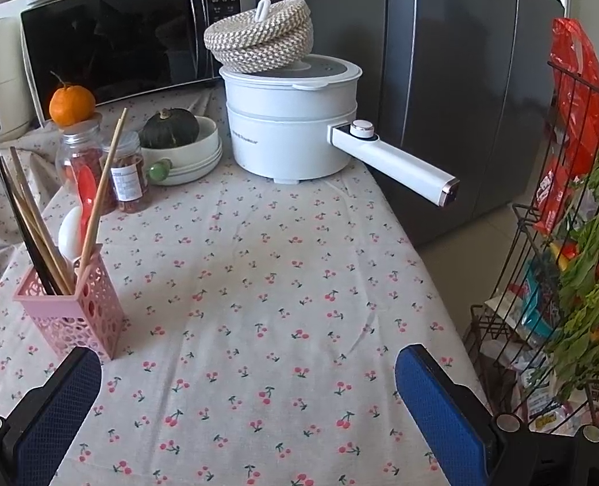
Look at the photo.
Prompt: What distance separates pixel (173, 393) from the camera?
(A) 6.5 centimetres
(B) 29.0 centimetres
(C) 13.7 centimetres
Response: (B)

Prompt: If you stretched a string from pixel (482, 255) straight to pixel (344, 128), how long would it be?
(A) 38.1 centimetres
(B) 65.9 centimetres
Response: (B)

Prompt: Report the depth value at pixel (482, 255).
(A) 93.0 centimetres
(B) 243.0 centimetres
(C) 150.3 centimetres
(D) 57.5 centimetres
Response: (A)

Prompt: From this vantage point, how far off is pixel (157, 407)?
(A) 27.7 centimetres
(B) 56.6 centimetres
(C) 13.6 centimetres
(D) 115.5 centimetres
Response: (A)

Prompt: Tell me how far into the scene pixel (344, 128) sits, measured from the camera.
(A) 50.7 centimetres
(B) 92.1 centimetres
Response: (A)

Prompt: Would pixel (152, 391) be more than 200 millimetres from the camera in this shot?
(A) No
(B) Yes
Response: (B)

